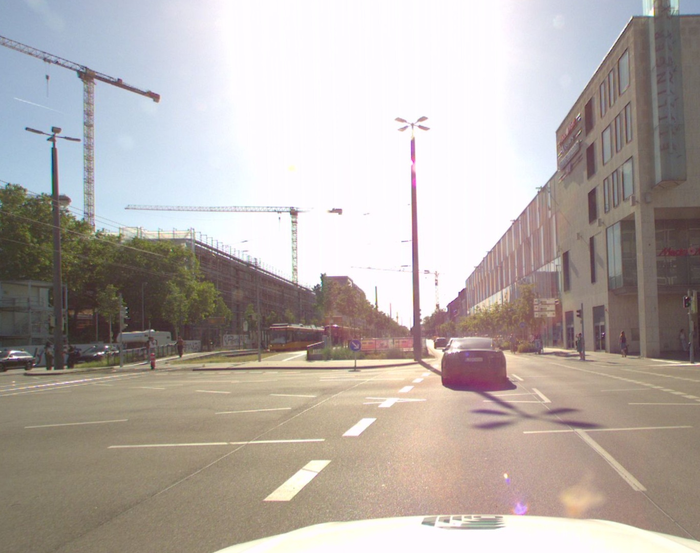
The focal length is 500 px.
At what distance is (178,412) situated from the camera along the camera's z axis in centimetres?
1108

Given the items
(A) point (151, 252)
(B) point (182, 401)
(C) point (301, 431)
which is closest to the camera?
(C) point (301, 431)

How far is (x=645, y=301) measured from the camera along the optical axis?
27.0 metres

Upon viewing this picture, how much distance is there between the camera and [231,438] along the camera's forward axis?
7.80 metres

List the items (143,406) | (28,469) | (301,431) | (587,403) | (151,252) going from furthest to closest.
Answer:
(151,252)
(143,406)
(587,403)
(301,431)
(28,469)

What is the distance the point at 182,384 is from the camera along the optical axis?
18.1m

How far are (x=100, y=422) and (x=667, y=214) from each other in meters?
32.4

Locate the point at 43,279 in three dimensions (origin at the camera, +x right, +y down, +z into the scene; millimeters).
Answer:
(-37511, 965, 73499)

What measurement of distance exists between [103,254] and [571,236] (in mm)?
66081

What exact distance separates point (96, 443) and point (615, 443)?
24.3 feet

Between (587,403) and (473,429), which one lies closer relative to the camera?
(473,429)

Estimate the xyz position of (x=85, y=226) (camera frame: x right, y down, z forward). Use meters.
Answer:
(-36.57, -6.55, 82.85)

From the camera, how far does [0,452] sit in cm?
776

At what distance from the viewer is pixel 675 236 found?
30.2 m

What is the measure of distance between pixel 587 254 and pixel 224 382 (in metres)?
30.7

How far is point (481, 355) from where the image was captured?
530 inches

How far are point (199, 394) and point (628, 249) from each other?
28.5 m

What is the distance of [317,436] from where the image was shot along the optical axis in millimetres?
7514

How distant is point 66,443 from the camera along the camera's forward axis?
26.6 ft

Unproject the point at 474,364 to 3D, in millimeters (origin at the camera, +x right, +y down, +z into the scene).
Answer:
(3552, 2427, 13425)

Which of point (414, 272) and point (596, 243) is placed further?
point (596, 243)

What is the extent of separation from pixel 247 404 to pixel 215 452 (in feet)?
15.8

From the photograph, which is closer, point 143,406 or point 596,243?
point 143,406
